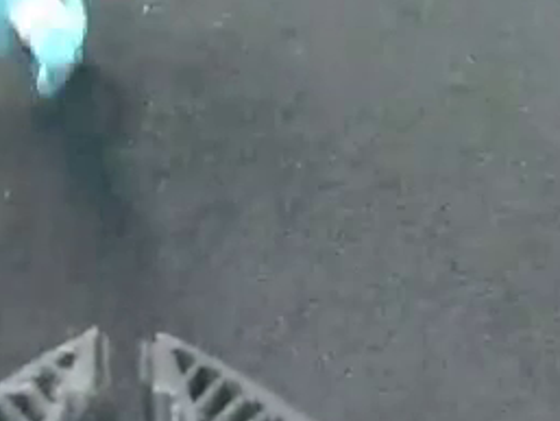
[request] In three-dimensional space, how far apart are the point at <508, 188> and the point at <456, 121> (inches)? No need to be exact.
[reply] 1 inch
[request] How far is the point at <55, 182> from where the picture was taken?
(A) 9 inches
(B) 27 inches
(C) 19 inches
(D) 13 inches
[reply] A
[request] Depth estimate for the point at <456, 121>, please.
(A) 10 inches
(B) 16 inches
[reply] A
[request] Report the point-to-point distance between the point at <249, 7> and the point at <393, 112>.
(A) 2 inches
(B) 1 inch
[reply] A
[request] Estimate how far from the lens the point at <249, 7> is.
(A) 16 inches
(B) 10 inches
[reply] B
